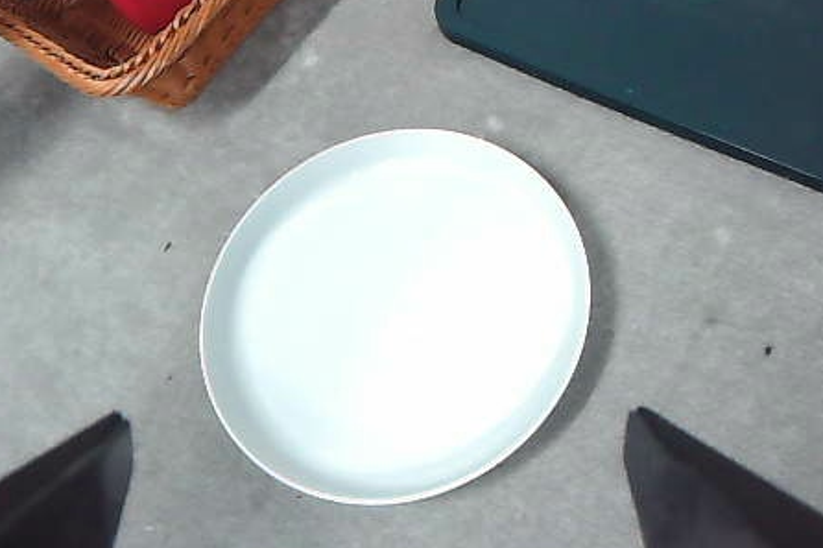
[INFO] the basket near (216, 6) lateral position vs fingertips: left by 3.4 inches
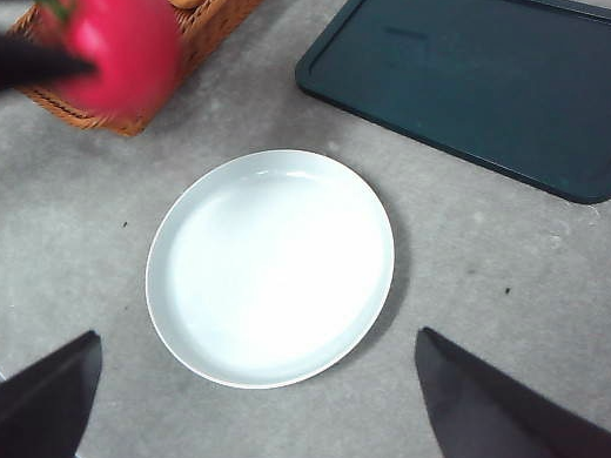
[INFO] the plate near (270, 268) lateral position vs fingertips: right by 0.3 inches
